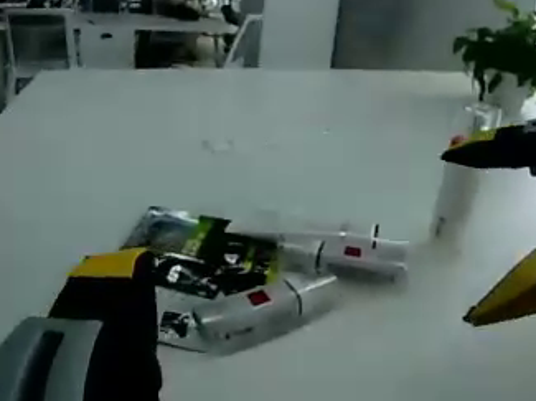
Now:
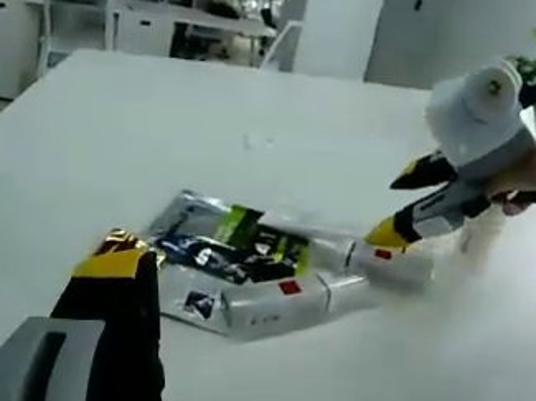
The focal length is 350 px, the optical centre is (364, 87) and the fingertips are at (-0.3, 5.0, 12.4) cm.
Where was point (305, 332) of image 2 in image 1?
[280, 340]
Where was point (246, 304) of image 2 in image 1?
[218, 319]
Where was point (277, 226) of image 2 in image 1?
[245, 233]
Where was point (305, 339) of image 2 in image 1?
[281, 347]
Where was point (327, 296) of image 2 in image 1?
[298, 301]
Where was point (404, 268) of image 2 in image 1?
[375, 263]
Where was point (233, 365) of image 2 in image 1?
[213, 381]
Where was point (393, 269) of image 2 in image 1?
[364, 266]
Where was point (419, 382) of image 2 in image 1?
[401, 380]
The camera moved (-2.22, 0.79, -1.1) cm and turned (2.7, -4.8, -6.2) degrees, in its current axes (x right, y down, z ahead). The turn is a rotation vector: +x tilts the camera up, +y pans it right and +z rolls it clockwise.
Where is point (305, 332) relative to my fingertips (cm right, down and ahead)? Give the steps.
Same point in image 1: (280, 340)
Lens distortion: too large to triangulate
Depth by eye ≈ 22.1 cm
Right of the camera ≈ -4.6 cm
Down from the camera ≈ 19.1 cm
Offset = (right, down, depth) − fingertips = (-4.6, 19.1, 22.1) − (-0.3, 5.0, 12.4) = (-4.3, 14.1, 9.7) cm
If I closed now, would that point be between the fingertips? no
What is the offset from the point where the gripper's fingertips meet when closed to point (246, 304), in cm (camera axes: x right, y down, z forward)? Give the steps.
Same point in image 1: (218, 319)
Lens distortion: too large to triangulate
Depth by eye ≈ 20.8 cm
Right of the camera ≈ -8.6 cm
Down from the camera ≈ 15.8 cm
Offset = (right, down, depth) − fingertips = (-8.6, 15.8, 20.8) − (-0.3, 5.0, 12.4) = (-8.3, 10.8, 8.4) cm
If I closed now, would that point be between the fingertips? no
